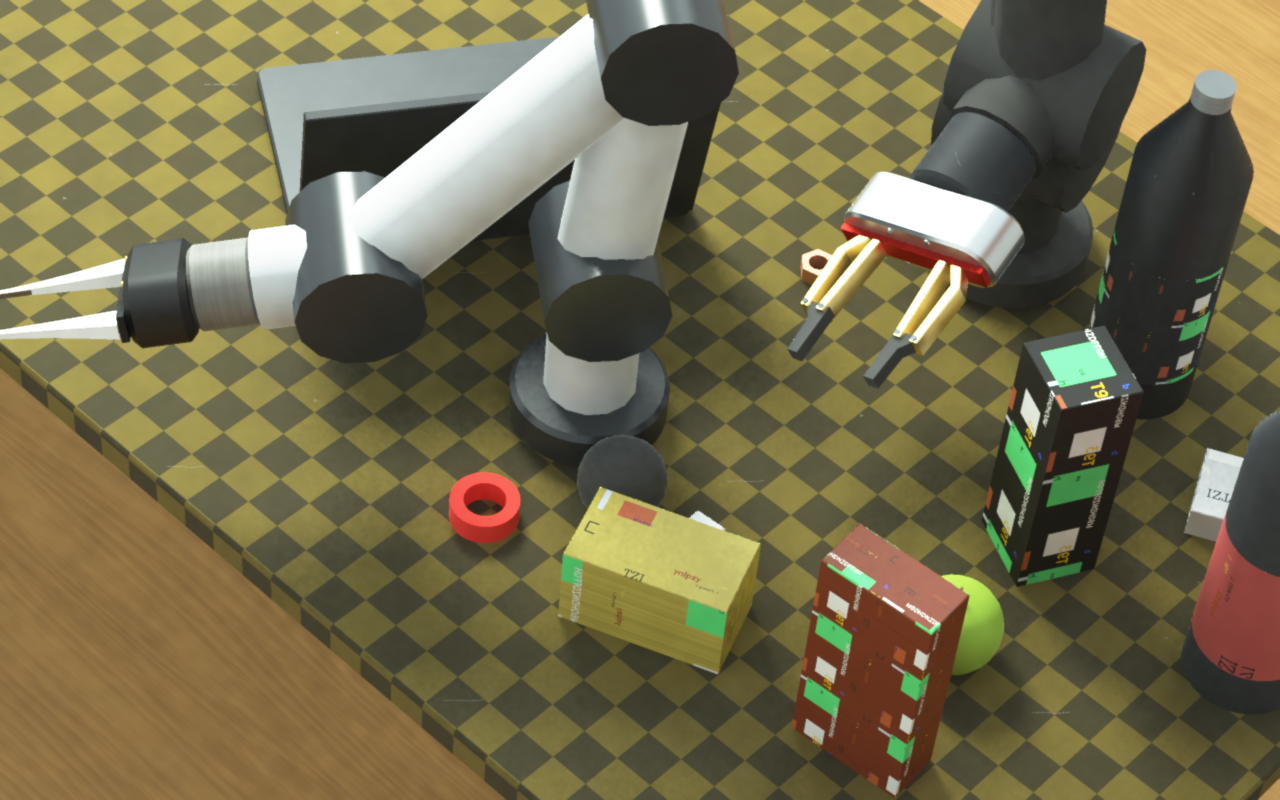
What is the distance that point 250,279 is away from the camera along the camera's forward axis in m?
2.204

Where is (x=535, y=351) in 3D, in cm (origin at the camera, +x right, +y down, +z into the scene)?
(-8.0, -3.7, 239.4)

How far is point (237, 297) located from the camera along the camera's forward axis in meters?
2.205

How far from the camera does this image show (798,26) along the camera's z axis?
2.717 metres

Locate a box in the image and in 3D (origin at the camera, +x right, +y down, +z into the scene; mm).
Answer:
[658, 579], at (13, 126, 2207)

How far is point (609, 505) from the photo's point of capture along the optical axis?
2.249m

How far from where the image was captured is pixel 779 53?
8.831ft

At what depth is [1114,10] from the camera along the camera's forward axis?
3805 mm

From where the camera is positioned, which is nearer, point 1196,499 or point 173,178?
point 1196,499

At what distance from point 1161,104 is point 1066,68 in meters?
1.420

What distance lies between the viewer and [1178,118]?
7.413ft

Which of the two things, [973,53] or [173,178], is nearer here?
[973,53]

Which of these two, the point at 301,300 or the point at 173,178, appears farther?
the point at 173,178

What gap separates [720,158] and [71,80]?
0.542 metres

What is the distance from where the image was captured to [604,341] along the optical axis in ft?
7.460

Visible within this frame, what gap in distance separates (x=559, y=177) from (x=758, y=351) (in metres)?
0.206

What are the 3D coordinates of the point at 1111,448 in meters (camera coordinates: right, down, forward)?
(0.333, 0.034, 2.225)

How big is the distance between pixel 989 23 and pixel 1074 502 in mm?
366
